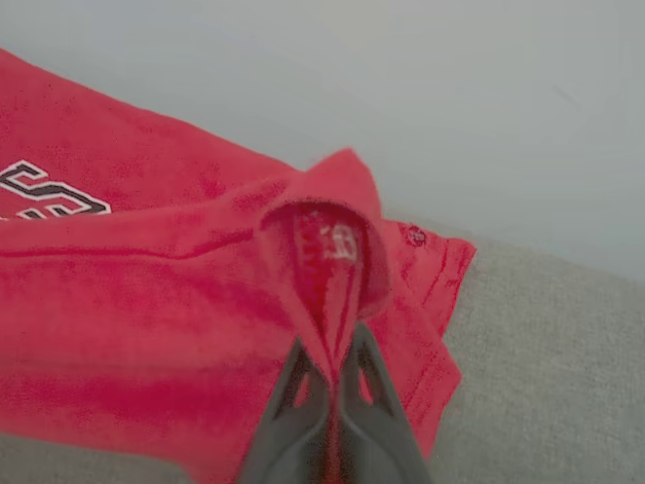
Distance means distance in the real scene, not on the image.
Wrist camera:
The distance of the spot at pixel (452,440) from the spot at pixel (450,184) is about 10.8 inches.
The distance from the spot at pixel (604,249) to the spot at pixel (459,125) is 7.5 inches.
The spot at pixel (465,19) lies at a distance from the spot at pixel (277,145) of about 7.9 inches.
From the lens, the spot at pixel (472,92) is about 15.2 inches away.
